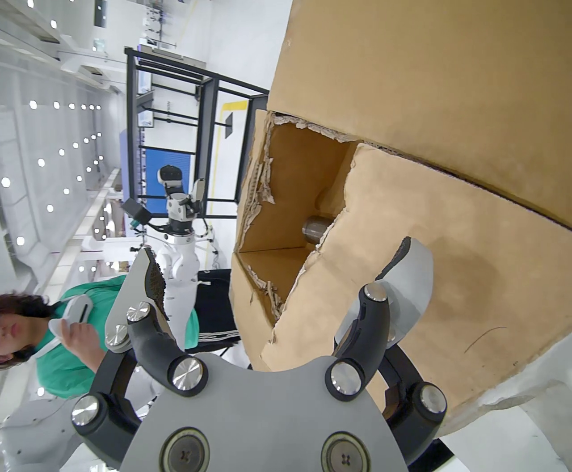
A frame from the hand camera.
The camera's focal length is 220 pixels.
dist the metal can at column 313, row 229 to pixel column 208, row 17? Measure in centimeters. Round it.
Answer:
474 cm
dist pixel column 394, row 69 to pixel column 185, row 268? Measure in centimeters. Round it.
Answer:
52 cm
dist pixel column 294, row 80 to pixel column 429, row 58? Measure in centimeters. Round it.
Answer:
14 cm
